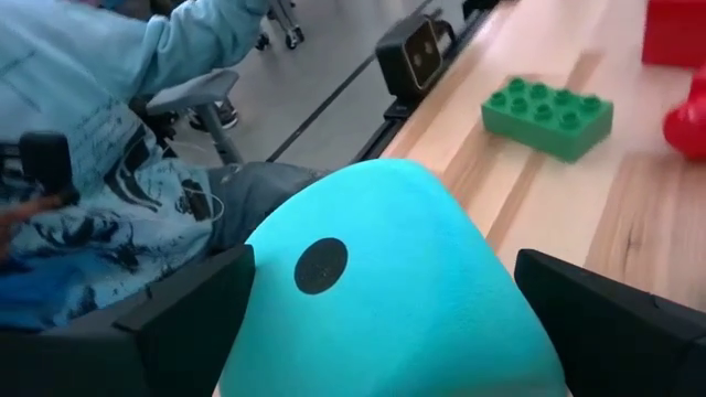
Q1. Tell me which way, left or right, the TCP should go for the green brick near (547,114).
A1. right

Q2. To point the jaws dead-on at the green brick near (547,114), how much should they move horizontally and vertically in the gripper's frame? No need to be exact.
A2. right by 0.10m; up by 0.03m

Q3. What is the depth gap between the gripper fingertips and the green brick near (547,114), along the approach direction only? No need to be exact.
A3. 0.11m

